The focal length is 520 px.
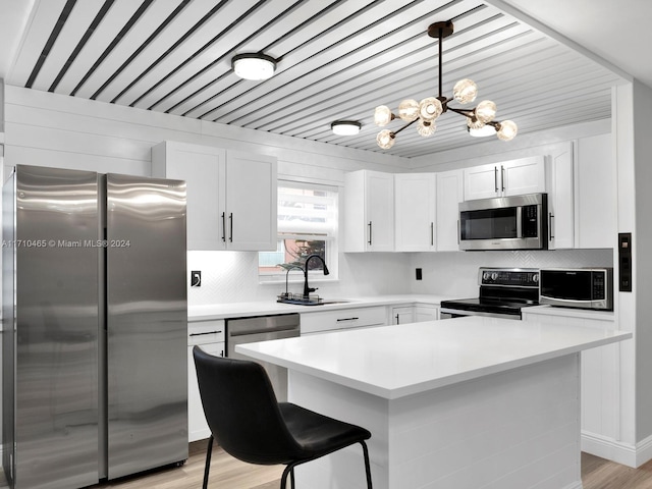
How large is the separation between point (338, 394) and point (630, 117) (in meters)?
2.54

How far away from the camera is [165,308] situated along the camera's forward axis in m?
3.13

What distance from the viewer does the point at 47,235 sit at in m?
2.74

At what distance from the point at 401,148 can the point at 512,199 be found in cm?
141

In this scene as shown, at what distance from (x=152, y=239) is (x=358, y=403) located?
1.72 m

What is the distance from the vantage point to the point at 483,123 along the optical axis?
2422 mm

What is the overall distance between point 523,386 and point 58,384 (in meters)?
2.36

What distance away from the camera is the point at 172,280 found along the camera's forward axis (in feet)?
10.4

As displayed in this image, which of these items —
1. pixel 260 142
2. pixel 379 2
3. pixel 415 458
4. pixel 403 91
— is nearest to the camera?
pixel 415 458

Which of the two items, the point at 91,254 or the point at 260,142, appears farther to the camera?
the point at 260,142

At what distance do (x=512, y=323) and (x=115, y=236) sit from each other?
2.35 metres

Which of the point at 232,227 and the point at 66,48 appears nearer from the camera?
the point at 66,48

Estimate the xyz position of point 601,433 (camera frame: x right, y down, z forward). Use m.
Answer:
(1.79, 1.23, 3.35)

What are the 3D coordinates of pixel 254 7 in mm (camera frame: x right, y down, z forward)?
(-322, -1063, 2318)

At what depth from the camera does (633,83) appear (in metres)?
3.17

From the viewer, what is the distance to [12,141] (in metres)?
3.36

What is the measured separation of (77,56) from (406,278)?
3.94m

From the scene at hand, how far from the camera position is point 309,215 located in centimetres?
497

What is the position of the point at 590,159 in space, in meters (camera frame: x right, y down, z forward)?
(1.93, -0.62, 3.77)

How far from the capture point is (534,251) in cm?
456

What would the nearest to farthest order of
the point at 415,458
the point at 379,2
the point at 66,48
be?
1. the point at 415,458
2. the point at 379,2
3. the point at 66,48

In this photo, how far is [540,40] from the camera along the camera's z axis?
2.66 meters

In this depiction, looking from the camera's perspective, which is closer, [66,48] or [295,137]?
[66,48]
